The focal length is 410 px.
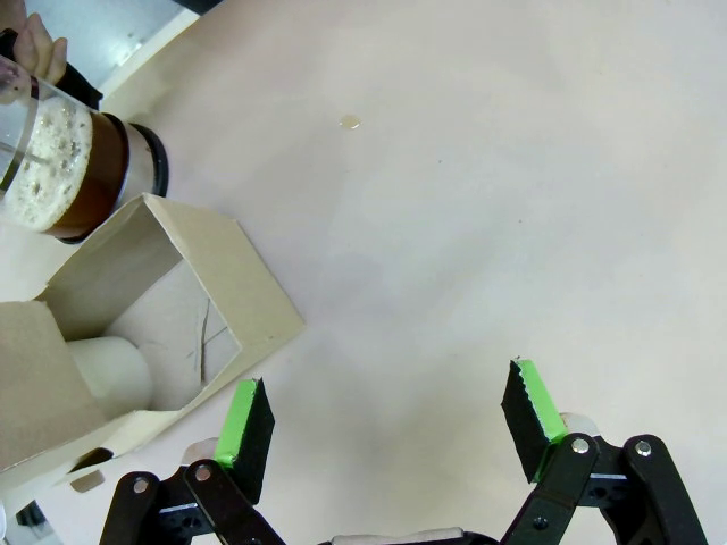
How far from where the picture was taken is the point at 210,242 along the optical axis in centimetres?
19.3

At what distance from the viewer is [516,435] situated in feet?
0.386

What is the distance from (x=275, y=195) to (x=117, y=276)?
0.364ft

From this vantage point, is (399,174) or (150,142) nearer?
(399,174)

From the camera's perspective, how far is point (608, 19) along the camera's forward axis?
0.729 feet

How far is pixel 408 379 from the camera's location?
0.235 m

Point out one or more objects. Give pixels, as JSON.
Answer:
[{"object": "glass jug", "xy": [46, 149]}]

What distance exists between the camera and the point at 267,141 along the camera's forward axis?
0.255 m

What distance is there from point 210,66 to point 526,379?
291 millimetres

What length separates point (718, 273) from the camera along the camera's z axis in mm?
205

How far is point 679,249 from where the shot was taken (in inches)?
8.31

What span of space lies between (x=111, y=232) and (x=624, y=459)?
0.728ft

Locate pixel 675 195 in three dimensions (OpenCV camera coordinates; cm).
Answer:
(20.5, -5.4, 21.3)

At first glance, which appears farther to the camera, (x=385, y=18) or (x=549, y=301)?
(x=385, y=18)

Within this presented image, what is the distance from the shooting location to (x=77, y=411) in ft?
0.490

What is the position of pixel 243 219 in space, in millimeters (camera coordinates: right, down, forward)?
(-77, -38, 255)

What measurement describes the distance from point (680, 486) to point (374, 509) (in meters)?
0.207
